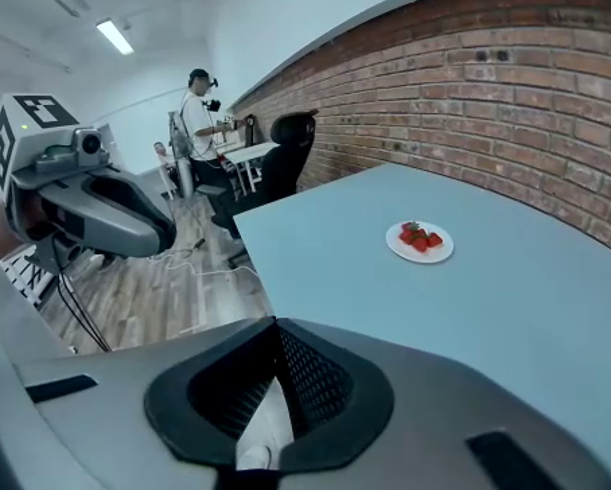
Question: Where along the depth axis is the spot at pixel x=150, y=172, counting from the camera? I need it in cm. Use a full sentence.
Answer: Relative to the camera, the spot at pixel x=150, y=172 sits at a depth of 304.2 centimeters.

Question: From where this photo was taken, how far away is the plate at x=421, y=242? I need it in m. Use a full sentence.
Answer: From where the picture was taken, the plate at x=421, y=242 is about 0.414 meters away.

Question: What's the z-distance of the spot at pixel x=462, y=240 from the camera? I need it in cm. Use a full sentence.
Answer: The spot at pixel x=462, y=240 sits 42.9 centimeters from the camera.

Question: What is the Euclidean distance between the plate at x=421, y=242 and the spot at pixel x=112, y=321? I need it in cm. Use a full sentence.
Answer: The Euclidean distance from the plate at x=421, y=242 to the spot at pixel x=112, y=321 measures 200.8 centimeters.

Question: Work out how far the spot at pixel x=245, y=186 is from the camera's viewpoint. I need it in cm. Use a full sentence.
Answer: The z-distance from the camera to the spot at pixel x=245, y=186 is 192.2 centimeters.

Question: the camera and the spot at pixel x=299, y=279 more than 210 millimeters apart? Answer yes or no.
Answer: yes

